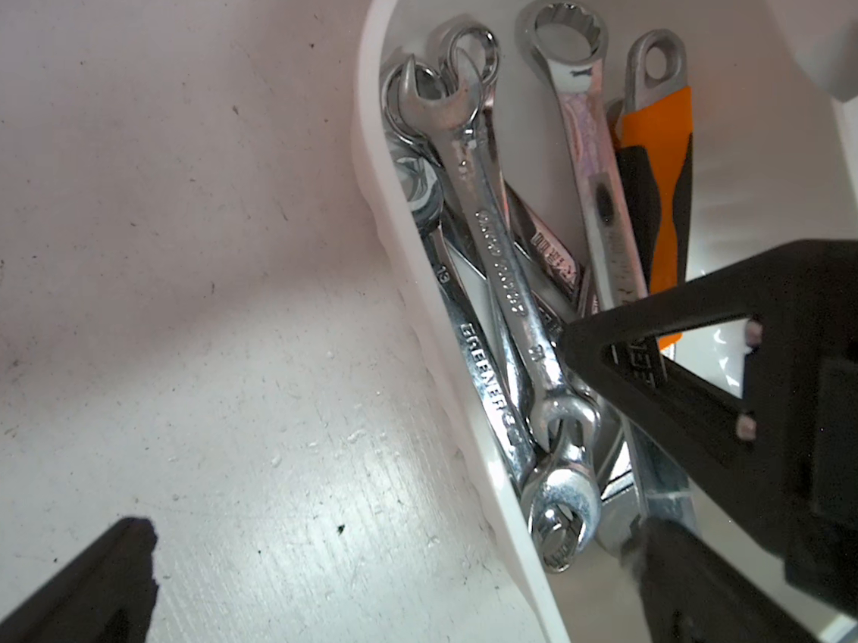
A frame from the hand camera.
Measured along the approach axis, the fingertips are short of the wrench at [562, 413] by 4 inches.
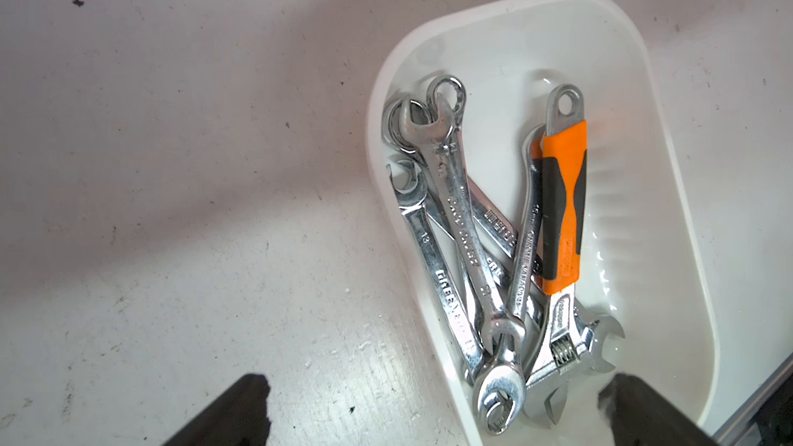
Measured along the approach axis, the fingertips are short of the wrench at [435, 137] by 5 inches.
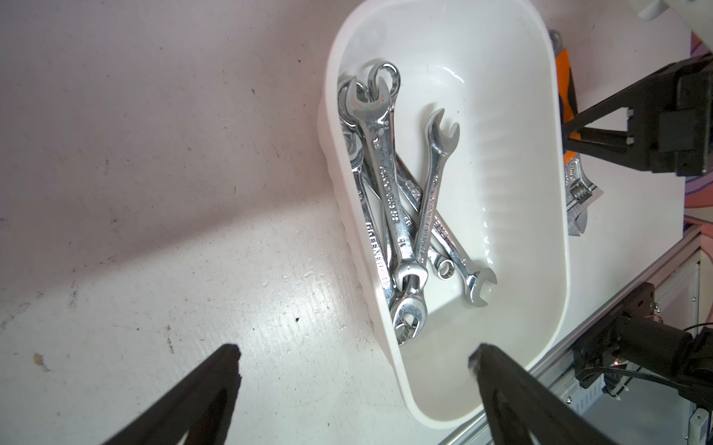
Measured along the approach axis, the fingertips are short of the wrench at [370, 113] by 5 inches.
